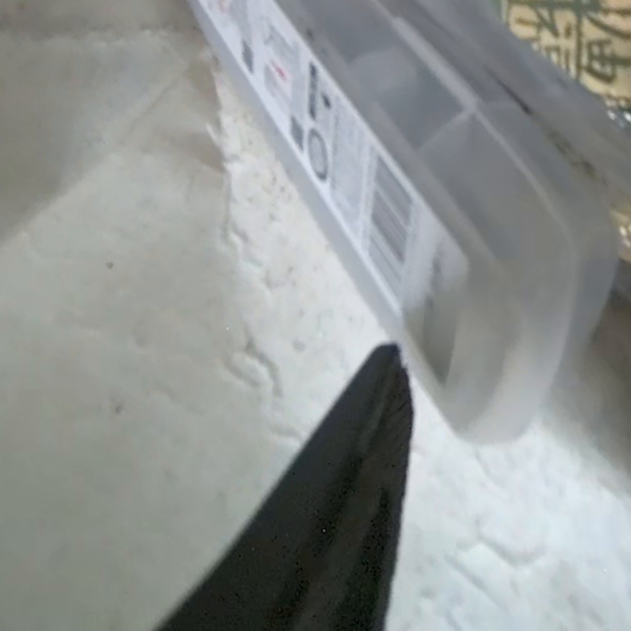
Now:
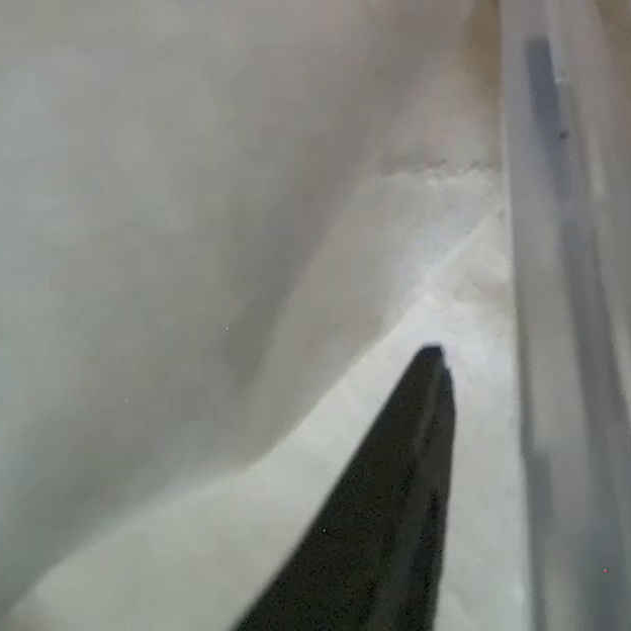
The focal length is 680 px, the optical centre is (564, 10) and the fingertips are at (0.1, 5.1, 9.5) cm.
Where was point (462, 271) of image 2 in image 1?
[149, 128]
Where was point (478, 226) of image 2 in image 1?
[160, 83]
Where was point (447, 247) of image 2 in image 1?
[126, 105]
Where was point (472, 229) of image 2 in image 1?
[153, 86]
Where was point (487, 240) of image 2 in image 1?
[174, 97]
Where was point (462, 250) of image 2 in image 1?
[145, 107]
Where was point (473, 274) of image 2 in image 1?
[161, 130]
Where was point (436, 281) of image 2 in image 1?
[119, 139]
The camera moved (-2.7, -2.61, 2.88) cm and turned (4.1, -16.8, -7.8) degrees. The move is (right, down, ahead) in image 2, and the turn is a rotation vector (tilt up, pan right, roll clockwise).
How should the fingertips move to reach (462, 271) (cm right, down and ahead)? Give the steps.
In image 1: (149, 128)
Lens distortion: small
With the camera's turn undone = (149, 128) rotated by (-4.1, 16.8, 7.8) degrees = (370, 123)
Shift in y = 123 - 271 = -148 px
Pixels from centre = 123 - 10 = 113 px
Depth = (focal length * move down - pixels from centre * move ahead) / shift = (680 * (-2.61) - 113 * 2.88) / (-148) = (-1774.8 - 325.44) / (-148) = -2100.24 / (-148) = 14.2 cm
Right of the camera ≈ -2.1 cm
Down from the camera ≈ 5.1 cm
Offset = (right, down, depth) - fingertips = (-2.1, 5.1, 14.2) - (0.1, 5.1, 9.5) = (-2.2, 0.0, 4.7) cm
Is that point where the fingertips would close? no
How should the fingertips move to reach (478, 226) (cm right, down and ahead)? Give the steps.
In image 1: (160, 83)
Lens distortion: small
With the camera's turn undone = (160, 83) rotated by (-4.1, 16.8, 7.8) degrees = (385, 84)
Shift in y = 84 - 226 = -142 px
Pixels from centre = 84 - 10 = 74 px
Depth = (focal length * move down - pixels from centre * move ahead) / shift = (680 * (-2.61) - 74 * 2.88) / (-142) = (-1774.8 - 213.12) / (-142) = -1987.92 / (-142) = 14.0 cm
Right of the camera ≈ -1.7 cm
Down from the camera ≈ 4.1 cm
Offset = (right, down, depth) - fingertips = (-1.7, 4.1, 14.0) - (0.1, 5.1, 9.5) = (-1.8, -1.0, 4.5) cm
Is that point where the fingertips would close? no
